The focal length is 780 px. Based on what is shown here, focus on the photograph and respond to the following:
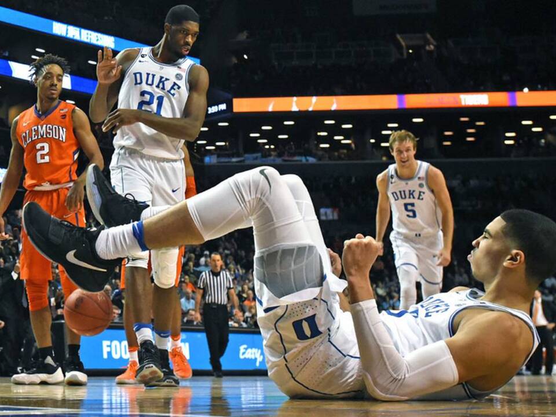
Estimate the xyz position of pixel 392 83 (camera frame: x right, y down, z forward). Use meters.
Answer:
(4.70, -5.15, 32.17)

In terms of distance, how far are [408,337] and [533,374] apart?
12250mm

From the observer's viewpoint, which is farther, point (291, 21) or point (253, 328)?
point (291, 21)

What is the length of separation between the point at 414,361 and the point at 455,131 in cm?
3395

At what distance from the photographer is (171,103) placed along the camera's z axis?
208 inches

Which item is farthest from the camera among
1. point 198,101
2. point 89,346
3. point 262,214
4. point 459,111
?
point 459,111

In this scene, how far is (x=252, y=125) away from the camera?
3505 cm

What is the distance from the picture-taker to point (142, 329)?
15.5 feet

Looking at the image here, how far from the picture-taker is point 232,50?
1442 inches

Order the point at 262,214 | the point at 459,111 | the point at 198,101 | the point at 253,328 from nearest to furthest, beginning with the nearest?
1. the point at 262,214
2. the point at 198,101
3. the point at 253,328
4. the point at 459,111

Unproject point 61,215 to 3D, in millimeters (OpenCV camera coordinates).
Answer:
(-1576, 49, 5685)

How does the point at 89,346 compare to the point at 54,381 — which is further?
the point at 89,346

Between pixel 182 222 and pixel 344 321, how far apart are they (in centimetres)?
76

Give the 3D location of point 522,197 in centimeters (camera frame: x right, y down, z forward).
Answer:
(959, -44, 3076)

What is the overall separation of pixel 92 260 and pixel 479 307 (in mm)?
1519

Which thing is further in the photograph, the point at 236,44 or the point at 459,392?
the point at 236,44

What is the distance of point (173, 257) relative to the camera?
17.0 ft

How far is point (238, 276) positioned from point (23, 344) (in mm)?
9355

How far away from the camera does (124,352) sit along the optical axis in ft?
36.6

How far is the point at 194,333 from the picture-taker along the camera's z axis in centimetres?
1273

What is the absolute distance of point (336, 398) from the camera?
126 inches

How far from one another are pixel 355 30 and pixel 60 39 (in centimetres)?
1387

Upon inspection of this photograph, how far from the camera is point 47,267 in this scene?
18.3 feet
